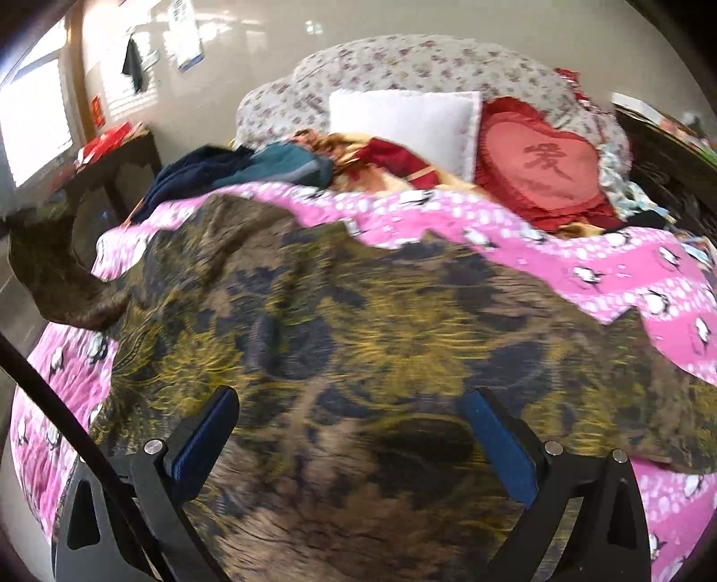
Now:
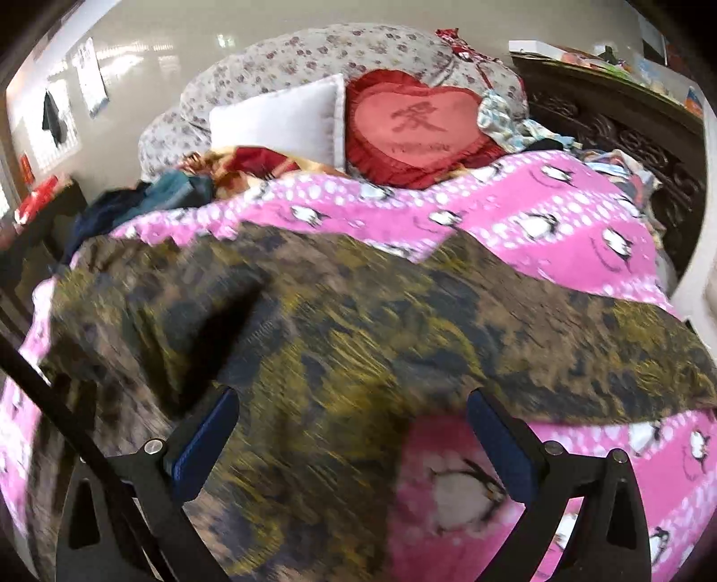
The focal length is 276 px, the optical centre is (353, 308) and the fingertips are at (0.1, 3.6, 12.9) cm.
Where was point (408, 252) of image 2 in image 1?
[580, 307]
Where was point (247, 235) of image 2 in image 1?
[439, 248]
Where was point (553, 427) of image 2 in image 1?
[655, 469]
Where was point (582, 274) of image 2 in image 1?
[680, 352]
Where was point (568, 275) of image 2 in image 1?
[672, 351]
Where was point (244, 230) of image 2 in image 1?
[432, 241]
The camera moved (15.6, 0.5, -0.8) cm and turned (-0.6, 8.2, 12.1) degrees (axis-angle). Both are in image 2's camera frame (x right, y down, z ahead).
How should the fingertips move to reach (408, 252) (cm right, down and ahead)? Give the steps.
Same point in image 1: (580, 307)
Lens distortion: too large to triangulate
Depth by eye: about 29.4 cm
Right of the camera: about 6.0 cm
Down from the camera: about -6.2 cm
Offset = (right, down, depth) - fingertips = (6.0, -6.2, 29.4) - (0.1, 3.6, 12.9) = (5.9, -9.8, 16.5) cm
Between the fingers? no
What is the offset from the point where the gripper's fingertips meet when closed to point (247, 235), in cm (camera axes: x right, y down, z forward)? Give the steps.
Same point in image 1: (439, 248)
Lens distortion: too large to triangulate
Depth by eye: about 28.5 cm
Right of the camera: about -12.0 cm
Down from the camera: about -8.2 cm
Offset = (right, down, depth) - fingertips = (-12.0, -8.2, 28.5) - (0.1, 3.6, 12.9) = (-12.1, -11.8, 15.6) cm
Between the fingers? no
